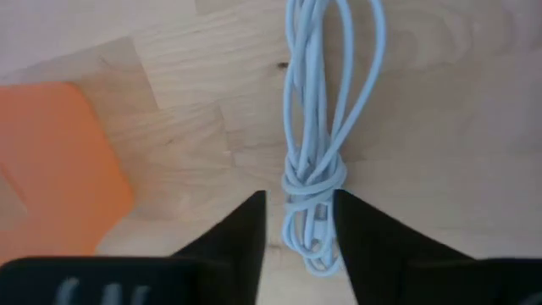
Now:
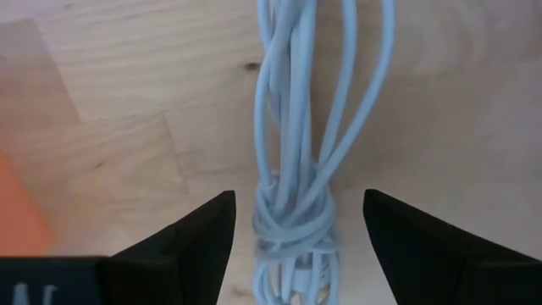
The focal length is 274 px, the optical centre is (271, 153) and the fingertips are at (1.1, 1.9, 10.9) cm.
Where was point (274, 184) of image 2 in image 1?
[297, 153]
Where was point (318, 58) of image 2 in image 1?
[330, 58]
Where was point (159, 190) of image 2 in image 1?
[213, 161]
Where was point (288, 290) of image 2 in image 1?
[309, 237]
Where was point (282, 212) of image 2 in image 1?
[303, 174]
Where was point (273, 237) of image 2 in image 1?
[297, 191]
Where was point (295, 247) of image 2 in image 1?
[313, 199]
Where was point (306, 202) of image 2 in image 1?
[321, 166]
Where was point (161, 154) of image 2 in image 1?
[215, 133]
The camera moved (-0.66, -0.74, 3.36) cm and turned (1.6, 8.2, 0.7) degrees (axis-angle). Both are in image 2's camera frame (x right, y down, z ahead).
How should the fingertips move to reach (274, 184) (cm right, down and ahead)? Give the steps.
In image 1: (297, 153)
Lens distortion: small
Corrected for the turn = (297, 153) rotated by (-1.6, -8.2, -0.7) degrees = (258, 161)
Parallax in y = 161 - 184 = -23 px
Pixels from centre = 161 - 153 = 8 px
Depth = (focal length * move down - pixels from centre * move ahead) / parallax = (274 * (-0.74) - 8 * 3.36) / (-23) = (-202.76 - 26.88) / (-23) = -229.64 / (-23) = 10.0 cm
Right of the camera = (x - centre x) * depth / focal length = (274 - 271) * 10.0 / 274 = 0.1 cm
Down from the camera = (y - centre y) * depth / focal length = (184 - 153) * 10.0 / 274 = 1.1 cm
Offset = (right, down, depth) - fingertips = (0.1, 1.1, 10.0) - (1.1, 1.9, 10.9) = (-1.0, -0.8, -0.9) cm
If I closed now, would that point be between the fingertips? yes
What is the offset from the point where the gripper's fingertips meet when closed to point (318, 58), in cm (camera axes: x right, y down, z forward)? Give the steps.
In image 1: (330, 58)
Lens distortion: small
Corrected for the turn = (330, 58) rotated by (-1.6, -8.2, -0.7) degrees = (289, 68)
Parallax in x = 289 - 318 = -29 px
Pixels from centre = 289 - 271 = 18 px
Depth = (focal length * move right - pixels from centre * move ahead) / parallax = (274 * (-0.66) - 18 * 3.36) / (-29) = (-180.84 - 60.48) / (-29) = -241.32 / (-29) = 8.3 cm
Right of the camera = (x - centre x) * depth / focal length = (318 - 271) * 8.3 / 274 = 1.4 cm
Down from the camera = (y - centre y) * depth / focal length = (58 - 153) * 8.3 / 274 = -2.9 cm
Offset = (right, down, depth) - fingertips = (1.4, -2.9, 8.3) - (1.1, 1.9, 10.9) = (0.3, -4.8, -2.6) cm
If I closed now, would that point be between the fingertips? no
